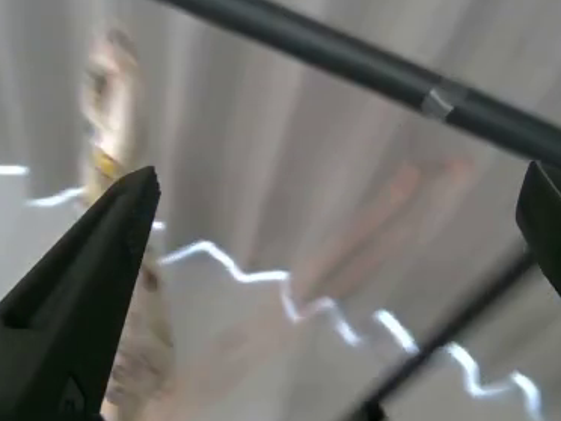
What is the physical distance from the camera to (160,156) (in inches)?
47.17

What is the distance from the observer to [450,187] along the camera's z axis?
95.8cm

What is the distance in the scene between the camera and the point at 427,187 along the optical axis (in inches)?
38.72

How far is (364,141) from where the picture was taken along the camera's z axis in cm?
95.8

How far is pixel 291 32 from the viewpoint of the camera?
240 millimetres

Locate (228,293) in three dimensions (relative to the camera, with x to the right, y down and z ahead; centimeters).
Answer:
(-14.4, 22.7, 137.8)

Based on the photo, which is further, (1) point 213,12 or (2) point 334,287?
(2) point 334,287

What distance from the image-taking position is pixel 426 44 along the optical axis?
789 mm

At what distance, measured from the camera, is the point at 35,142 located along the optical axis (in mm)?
1307

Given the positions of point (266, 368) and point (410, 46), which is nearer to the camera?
point (410, 46)

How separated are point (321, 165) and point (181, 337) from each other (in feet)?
1.914

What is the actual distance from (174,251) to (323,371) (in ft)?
1.724

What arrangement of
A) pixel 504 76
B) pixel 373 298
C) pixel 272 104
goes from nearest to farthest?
pixel 504 76 < pixel 272 104 < pixel 373 298

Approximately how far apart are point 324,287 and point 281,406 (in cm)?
31.5

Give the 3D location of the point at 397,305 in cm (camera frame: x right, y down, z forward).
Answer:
(30.5, 24.7, 128.7)

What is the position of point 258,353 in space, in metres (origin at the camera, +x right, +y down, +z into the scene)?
(-0.057, 0.369, 1.295)

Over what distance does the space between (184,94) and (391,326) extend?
839 mm

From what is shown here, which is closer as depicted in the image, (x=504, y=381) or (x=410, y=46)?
(x=410, y=46)

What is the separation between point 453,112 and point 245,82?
780 millimetres

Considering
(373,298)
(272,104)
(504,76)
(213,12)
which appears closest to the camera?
(213,12)

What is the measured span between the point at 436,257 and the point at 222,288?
59.2 centimetres

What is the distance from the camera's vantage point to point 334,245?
1.165 m

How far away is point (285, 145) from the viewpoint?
3.416ft
